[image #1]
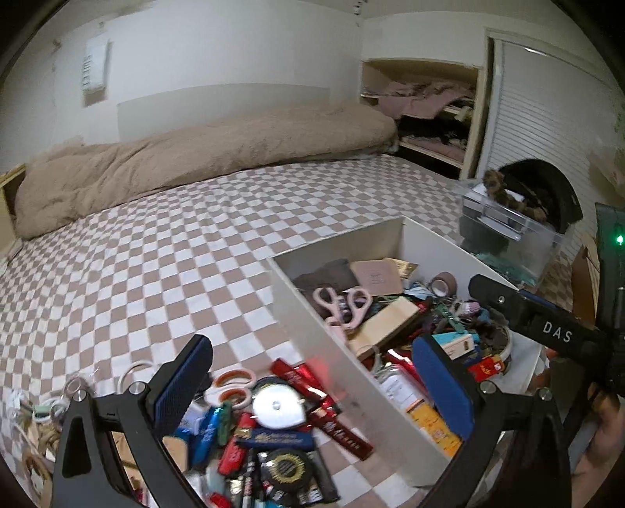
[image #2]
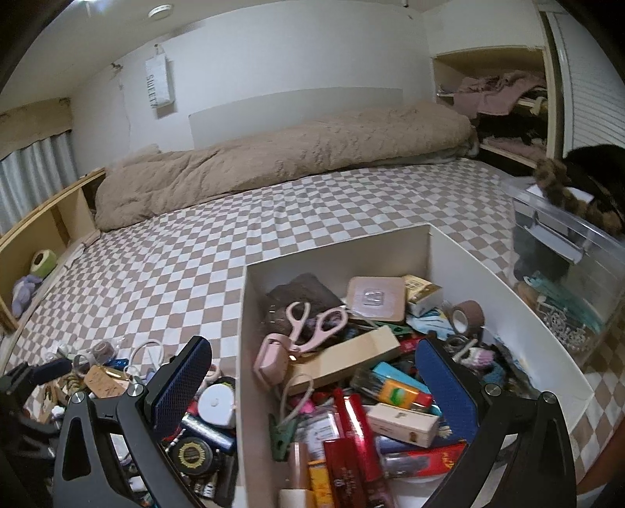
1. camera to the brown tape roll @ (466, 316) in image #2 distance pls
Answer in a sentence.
I'd say 23.1 cm.
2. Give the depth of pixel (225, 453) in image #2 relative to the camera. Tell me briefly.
Roughly 18.7 cm from the viewpoint.
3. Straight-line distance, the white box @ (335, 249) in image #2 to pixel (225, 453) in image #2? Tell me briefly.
About 27.7 cm apart.
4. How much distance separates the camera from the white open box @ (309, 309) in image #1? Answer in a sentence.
Its depth is about 22.5 cm.
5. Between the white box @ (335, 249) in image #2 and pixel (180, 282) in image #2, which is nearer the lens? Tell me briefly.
The white box @ (335, 249) in image #2.
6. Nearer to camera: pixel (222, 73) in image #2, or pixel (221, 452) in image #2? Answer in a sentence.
Pixel (221, 452) in image #2 is closer to the camera.
